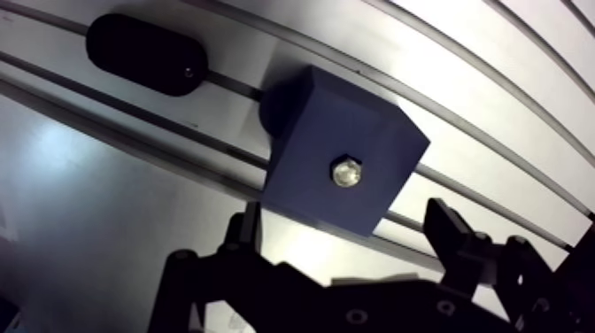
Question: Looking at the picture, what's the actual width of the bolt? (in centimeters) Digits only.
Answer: 1.6

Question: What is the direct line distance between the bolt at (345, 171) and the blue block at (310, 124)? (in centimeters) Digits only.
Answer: 3.4

